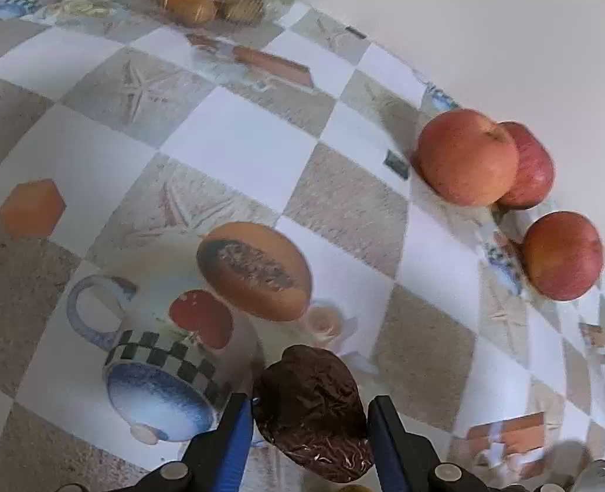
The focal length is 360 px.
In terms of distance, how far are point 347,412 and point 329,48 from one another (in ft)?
0.919

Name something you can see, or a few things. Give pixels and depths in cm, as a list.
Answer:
- wrinkled dark fruit (312, 411): 9.9 cm

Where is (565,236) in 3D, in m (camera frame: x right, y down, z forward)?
(0.210, -0.017, 0.234)

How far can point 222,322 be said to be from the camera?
0.139m

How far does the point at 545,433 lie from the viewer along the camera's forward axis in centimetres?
19.5

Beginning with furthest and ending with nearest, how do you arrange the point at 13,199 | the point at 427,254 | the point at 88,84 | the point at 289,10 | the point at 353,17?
the point at 353,17, the point at 289,10, the point at 427,254, the point at 88,84, the point at 13,199

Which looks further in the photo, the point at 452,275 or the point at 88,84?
the point at 452,275

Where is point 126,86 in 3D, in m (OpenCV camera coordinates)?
(-0.093, -0.090, 0.165)

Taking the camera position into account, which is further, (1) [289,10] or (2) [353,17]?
(2) [353,17]

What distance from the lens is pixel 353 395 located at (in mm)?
109

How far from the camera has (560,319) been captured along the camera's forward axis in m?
0.271

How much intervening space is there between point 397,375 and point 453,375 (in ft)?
0.133

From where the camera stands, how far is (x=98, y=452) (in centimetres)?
9.7

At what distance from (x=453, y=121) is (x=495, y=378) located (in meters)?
0.168

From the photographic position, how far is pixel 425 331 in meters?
0.180

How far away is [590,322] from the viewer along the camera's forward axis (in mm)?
320

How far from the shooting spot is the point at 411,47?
1.009 ft

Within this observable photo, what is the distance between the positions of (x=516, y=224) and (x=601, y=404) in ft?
0.710
